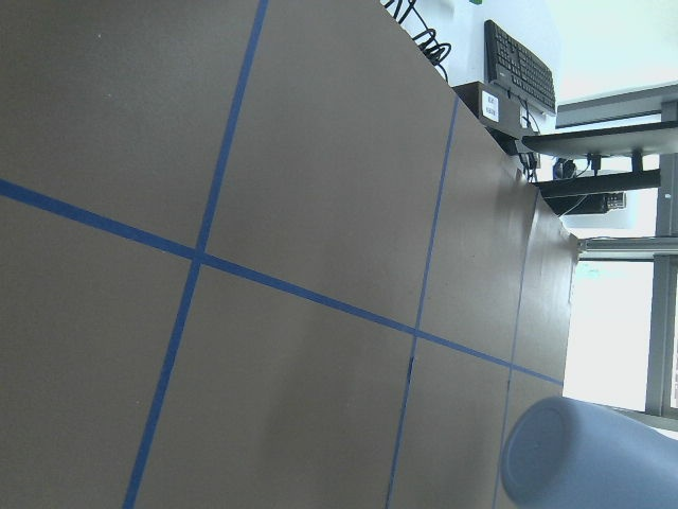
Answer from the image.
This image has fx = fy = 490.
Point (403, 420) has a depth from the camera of 71 cm.
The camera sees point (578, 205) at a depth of 129 cm.
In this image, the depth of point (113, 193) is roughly 38 cm.
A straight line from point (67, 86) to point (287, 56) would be 23 cm long.
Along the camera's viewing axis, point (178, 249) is 42 cm out.
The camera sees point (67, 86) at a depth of 35 cm.
